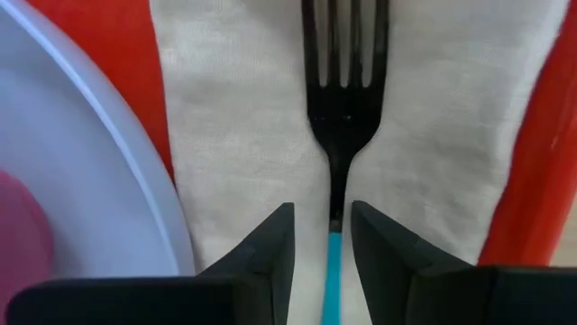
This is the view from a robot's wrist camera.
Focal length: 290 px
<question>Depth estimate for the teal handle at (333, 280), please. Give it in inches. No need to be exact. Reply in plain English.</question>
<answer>About 5 inches from the camera.</answer>
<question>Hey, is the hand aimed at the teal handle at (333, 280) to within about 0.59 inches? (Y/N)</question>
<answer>N</answer>
